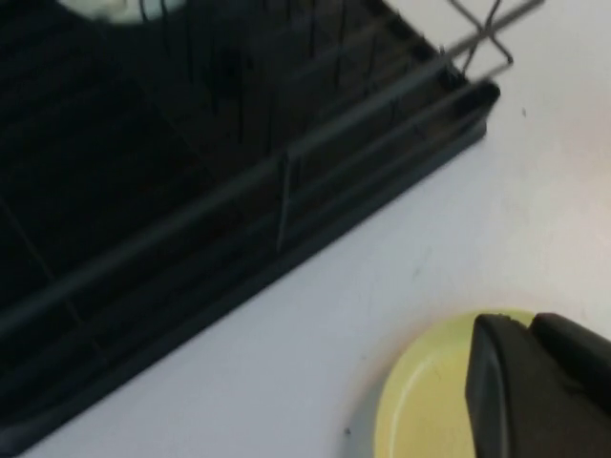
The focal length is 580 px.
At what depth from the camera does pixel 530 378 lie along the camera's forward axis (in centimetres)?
8.7

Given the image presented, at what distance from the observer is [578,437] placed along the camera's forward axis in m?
0.070

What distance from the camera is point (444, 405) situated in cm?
32.8

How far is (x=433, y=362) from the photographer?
33.9 centimetres

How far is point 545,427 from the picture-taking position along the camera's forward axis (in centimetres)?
7.3

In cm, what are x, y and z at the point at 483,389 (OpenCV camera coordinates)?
(3.2, 2.8, 10.5)

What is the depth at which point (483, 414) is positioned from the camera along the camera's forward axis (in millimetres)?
105

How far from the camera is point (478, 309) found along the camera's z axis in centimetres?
36.2

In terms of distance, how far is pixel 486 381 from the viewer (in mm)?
102

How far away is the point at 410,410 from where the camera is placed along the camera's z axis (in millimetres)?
327
